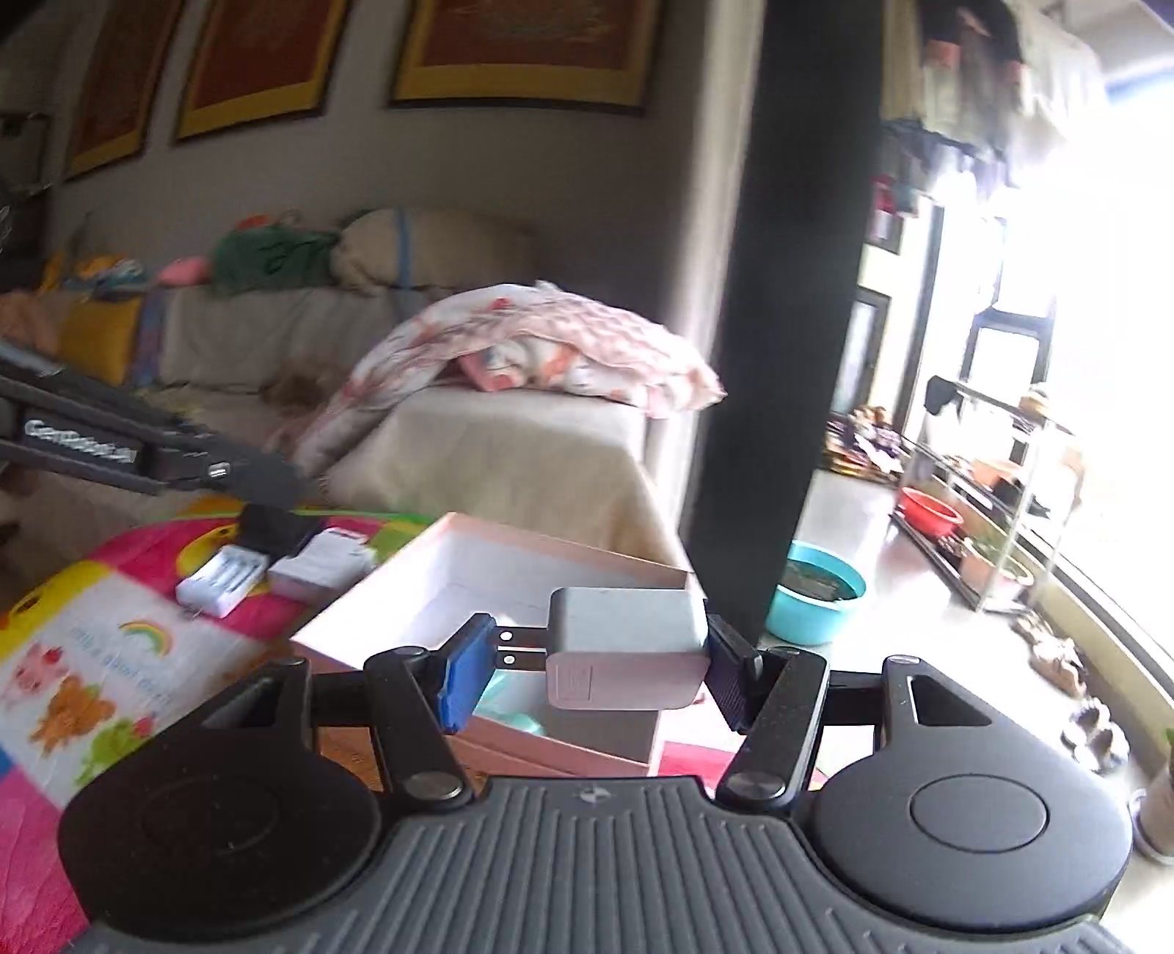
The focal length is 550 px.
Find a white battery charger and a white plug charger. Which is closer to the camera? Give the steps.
White battery charger: at (219, 579), depth ≈ 35.3 cm
White plug charger: at (624, 646), depth ≈ 11.4 cm
Depths: 11.4 < 35.3
Closer: white plug charger
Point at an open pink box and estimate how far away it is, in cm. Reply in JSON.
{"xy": [366, 609], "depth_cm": 31.6}
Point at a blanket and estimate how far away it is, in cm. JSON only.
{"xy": [529, 352], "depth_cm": 52.9}
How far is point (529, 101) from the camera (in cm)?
108.4
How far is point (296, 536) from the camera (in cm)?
40.1
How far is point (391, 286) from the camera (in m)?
1.060
